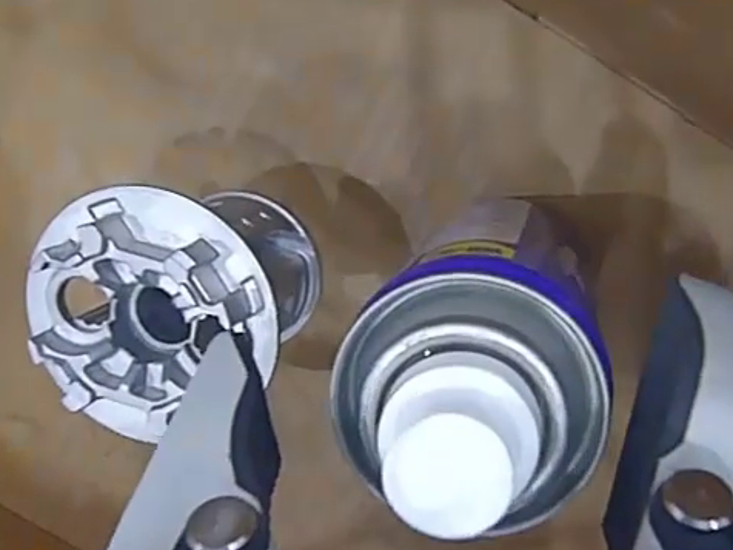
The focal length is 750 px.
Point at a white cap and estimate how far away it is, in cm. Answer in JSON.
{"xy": [458, 422], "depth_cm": 8.9}
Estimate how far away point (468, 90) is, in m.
0.192
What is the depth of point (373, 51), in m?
0.192
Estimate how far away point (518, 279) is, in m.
0.104
